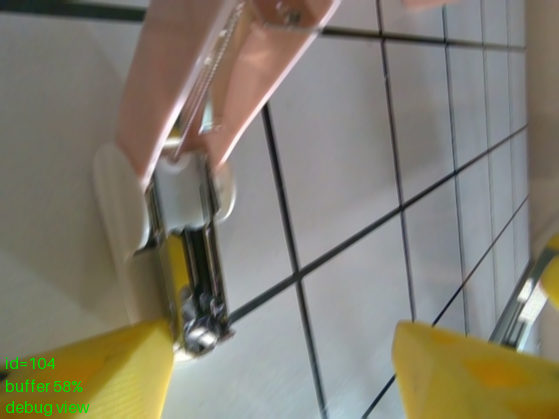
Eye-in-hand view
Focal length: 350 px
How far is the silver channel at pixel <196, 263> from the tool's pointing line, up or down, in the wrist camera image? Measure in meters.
up 0.020
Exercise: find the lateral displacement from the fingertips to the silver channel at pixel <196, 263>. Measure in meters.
left 0.023
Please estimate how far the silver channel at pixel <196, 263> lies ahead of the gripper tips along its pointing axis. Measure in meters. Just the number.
0.006
